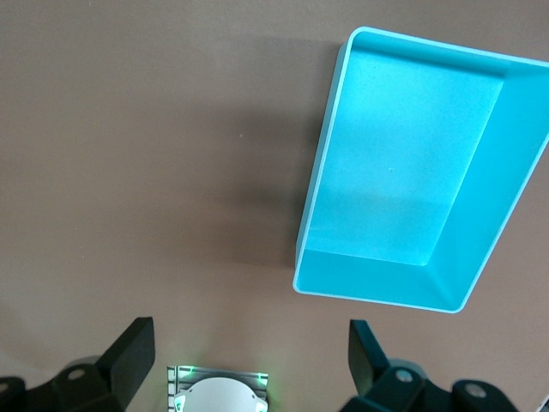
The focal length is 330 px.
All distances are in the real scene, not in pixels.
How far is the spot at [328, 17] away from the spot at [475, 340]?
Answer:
Approximately 60.6cm.
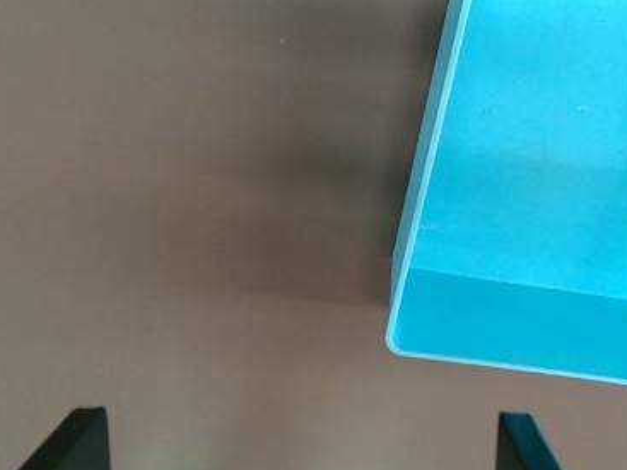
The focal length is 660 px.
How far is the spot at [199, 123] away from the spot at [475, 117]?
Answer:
Approximately 20.1cm.
